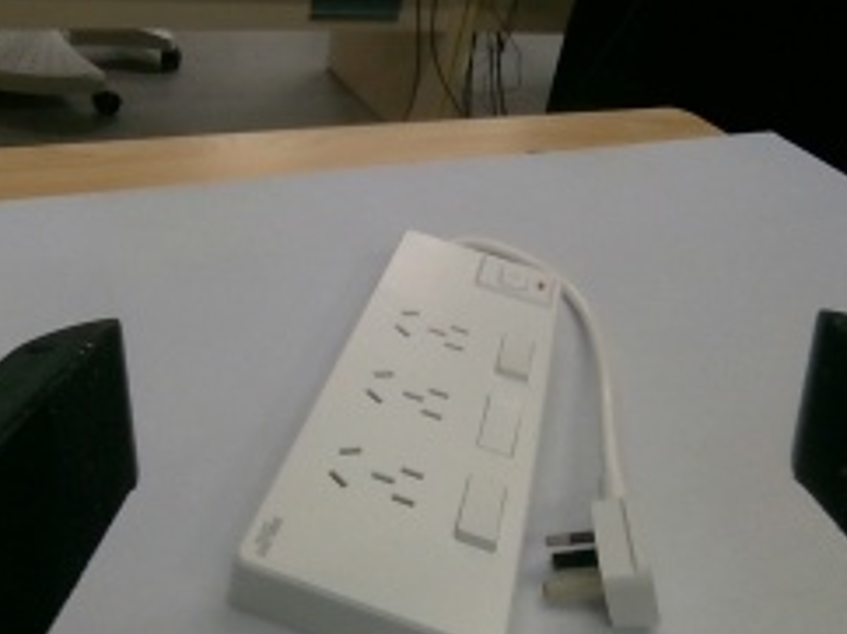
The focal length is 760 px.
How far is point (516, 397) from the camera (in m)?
0.309
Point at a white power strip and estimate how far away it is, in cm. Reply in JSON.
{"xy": [376, 558], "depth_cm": 23.7}
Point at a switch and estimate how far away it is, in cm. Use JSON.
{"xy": [484, 492], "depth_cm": 26.4}
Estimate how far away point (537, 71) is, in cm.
205.7
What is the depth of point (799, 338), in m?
0.430
